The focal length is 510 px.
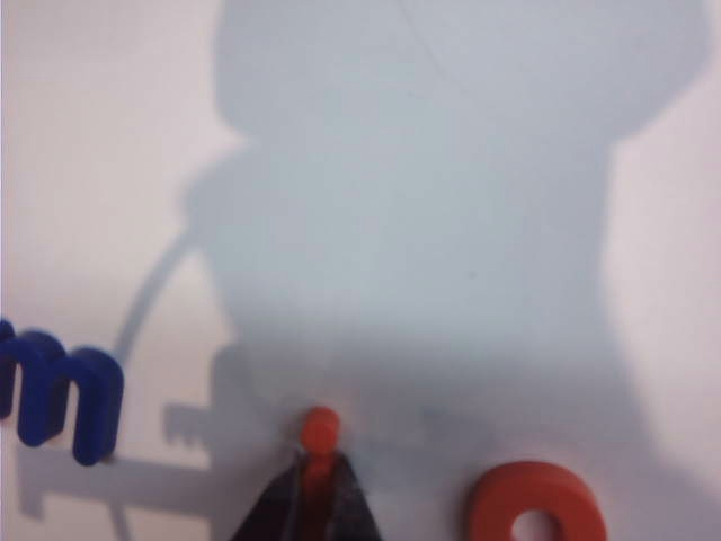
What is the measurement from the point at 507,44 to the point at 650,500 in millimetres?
76

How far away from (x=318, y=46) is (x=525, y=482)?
0.248 ft

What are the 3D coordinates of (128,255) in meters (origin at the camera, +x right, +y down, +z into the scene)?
(-0.041, -0.002, 0.089)

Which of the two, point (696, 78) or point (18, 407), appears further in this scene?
point (18, 407)

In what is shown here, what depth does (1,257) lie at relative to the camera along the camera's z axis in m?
0.092

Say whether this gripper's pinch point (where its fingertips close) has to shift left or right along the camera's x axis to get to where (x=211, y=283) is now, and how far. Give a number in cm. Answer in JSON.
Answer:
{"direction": "left", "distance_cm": 1.8}

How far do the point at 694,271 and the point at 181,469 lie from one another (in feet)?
0.305

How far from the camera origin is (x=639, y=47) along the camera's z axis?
2.80 inches

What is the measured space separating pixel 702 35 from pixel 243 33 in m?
0.065

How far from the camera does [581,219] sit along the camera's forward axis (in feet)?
0.253

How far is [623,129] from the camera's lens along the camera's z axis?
0.241 feet

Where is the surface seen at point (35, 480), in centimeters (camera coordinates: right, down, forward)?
(-6.6, 4.2, 10.2)

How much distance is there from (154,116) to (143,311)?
3.3 cm

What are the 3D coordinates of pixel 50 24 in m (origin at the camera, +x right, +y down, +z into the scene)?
(-0.051, -0.039, 0.082)

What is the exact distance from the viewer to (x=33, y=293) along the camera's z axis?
0.093 m

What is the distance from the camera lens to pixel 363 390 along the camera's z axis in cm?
8.8

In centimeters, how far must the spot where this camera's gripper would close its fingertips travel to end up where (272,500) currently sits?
1.5

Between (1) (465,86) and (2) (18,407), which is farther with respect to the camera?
(2) (18,407)

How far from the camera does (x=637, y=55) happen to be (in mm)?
71

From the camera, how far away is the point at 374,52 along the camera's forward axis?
0.076 meters

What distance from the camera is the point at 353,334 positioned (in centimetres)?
8.6

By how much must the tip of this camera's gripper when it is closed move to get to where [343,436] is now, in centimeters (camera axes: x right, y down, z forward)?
(0.5, -0.8, -0.6)

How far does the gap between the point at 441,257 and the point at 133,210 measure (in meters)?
0.052
